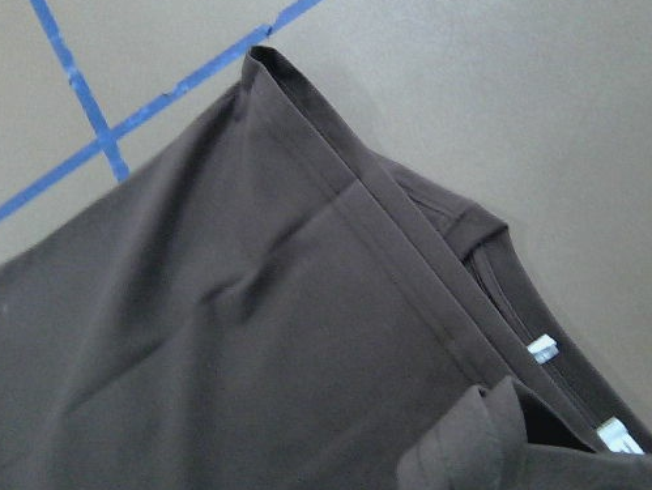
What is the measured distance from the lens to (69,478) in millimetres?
352

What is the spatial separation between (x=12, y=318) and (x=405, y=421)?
25.1 cm

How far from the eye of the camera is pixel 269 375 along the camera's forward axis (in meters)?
0.332

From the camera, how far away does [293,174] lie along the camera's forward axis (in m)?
0.353

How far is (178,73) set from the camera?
394 mm

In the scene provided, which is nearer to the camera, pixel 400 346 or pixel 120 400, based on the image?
pixel 400 346

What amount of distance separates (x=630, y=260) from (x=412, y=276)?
0.110 metres

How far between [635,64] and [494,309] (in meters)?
0.153

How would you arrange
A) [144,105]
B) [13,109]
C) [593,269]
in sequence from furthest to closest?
[13,109] → [144,105] → [593,269]

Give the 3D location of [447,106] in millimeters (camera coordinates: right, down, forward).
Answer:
(69, -79, 339)

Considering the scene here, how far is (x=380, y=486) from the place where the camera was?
0.305 metres

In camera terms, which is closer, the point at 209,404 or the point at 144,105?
the point at 209,404

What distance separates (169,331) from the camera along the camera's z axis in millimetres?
356

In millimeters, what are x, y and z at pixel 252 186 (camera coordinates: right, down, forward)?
(-43, -35, 358)

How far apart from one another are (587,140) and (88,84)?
317mm

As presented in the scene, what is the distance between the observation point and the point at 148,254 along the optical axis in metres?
0.370

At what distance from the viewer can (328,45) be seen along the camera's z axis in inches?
14.49

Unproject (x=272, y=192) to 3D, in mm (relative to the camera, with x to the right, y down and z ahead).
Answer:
(-31, -30, 353)

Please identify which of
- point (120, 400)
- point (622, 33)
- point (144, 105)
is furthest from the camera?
point (144, 105)

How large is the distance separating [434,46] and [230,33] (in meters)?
0.132

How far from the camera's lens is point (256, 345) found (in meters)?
0.338

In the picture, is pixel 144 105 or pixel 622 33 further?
pixel 144 105

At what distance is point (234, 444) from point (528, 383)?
15.8cm
